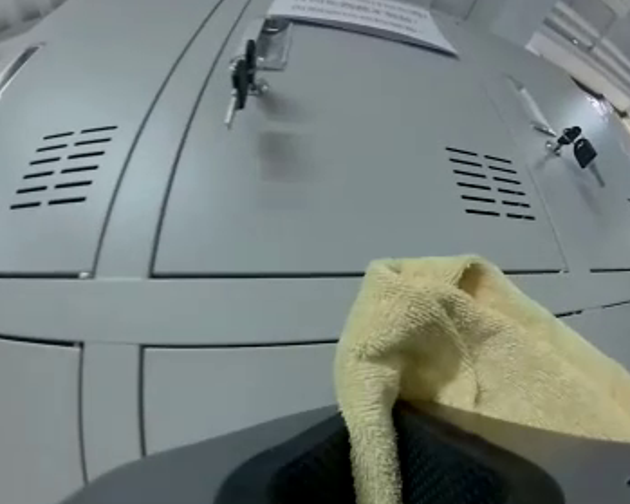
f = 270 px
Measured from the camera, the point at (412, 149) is 17.2 centimeters away.
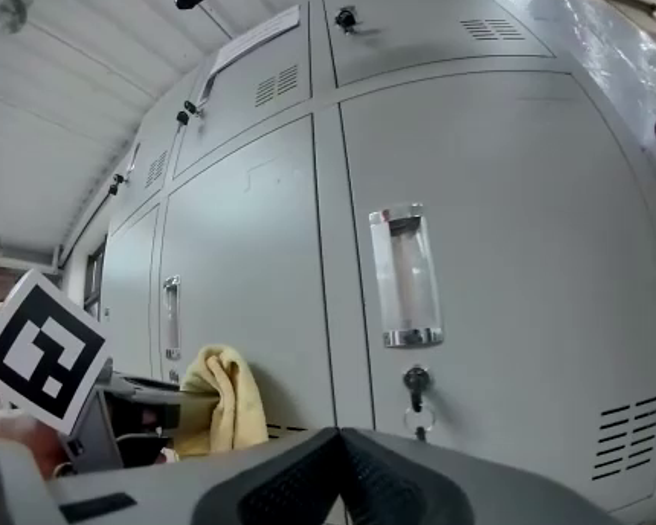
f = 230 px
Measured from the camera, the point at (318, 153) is 22.8 centimeters away.
